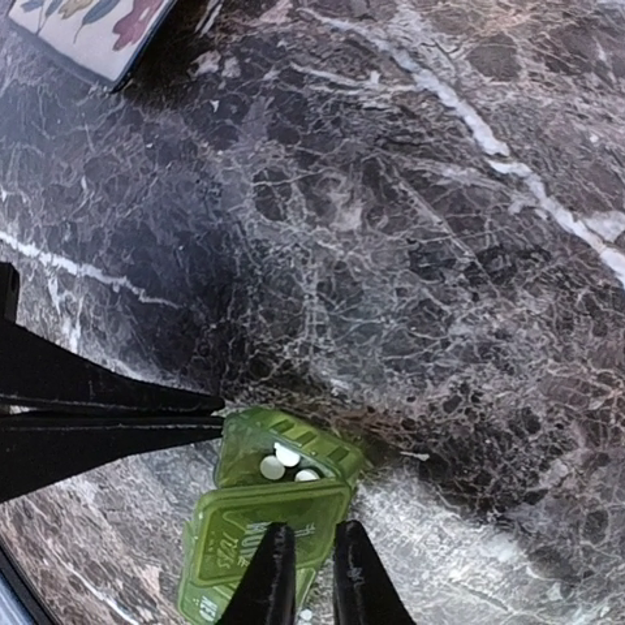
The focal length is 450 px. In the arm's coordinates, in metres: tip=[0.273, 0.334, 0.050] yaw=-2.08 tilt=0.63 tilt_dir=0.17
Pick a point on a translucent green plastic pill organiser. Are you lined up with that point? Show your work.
Translucent green plastic pill organiser: pixel (283, 472)
Going straight down, the gripper lands at: (315, 539)
Offset right in the picture ≈ -0.021 m
Offset up in the picture ≈ 0.007 m
Picture right, in the arm's axes = (cos(yaw), sin(yaw)) = (cos(-2.08), sin(-2.08)) = (-0.487, -0.873)
Picture up, in the arm's axes = (-sin(yaw), cos(yaw)) = (0.873, -0.487)
Move = offset right × picture right + offset up × picture up = -0.021 × (-0.487, -0.873) + 0.007 × (0.873, -0.487) = (0.016, 0.015) m
Target = tip + move = (0.273, 0.334) + (0.016, 0.015) = (0.289, 0.349) m
Length of the move = √(0.016² + 0.015²) = 0.022 m
Lined up (within 0.02 m)? 0.022 ≥ 0.02, so no
